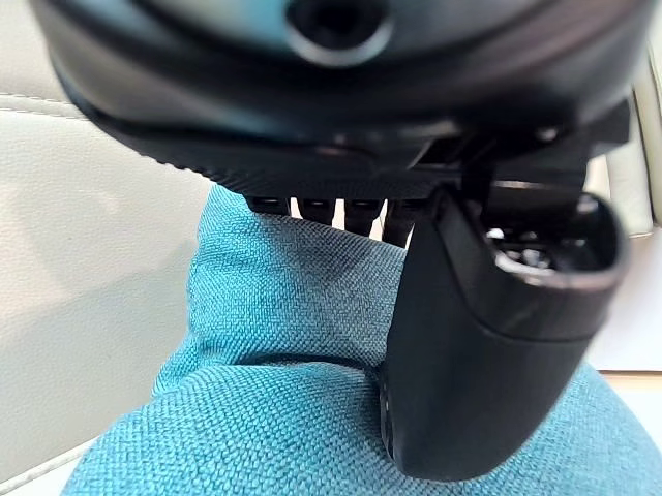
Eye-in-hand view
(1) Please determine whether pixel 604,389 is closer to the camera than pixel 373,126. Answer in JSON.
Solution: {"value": false}
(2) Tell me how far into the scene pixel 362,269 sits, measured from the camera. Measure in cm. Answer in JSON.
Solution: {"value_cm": 10.1}
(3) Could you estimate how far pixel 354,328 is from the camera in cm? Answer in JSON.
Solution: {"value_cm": 9.2}
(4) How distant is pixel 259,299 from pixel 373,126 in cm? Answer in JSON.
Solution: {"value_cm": 6.6}
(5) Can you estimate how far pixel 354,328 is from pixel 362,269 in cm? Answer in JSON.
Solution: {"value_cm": 2.0}
